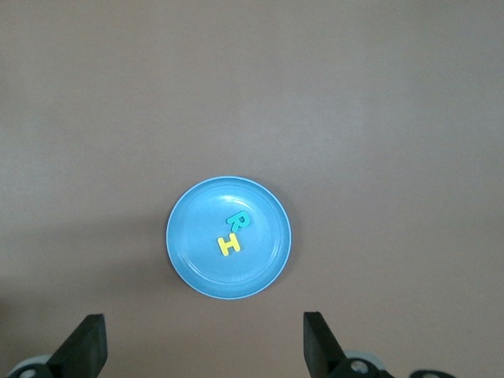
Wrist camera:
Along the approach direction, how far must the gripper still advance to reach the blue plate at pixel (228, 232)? Close to 15.0 inches.
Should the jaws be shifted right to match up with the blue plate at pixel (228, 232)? Yes
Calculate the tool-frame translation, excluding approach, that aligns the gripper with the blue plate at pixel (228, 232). It's 0.6 inches to the right and 1.8 inches down in the gripper's frame.
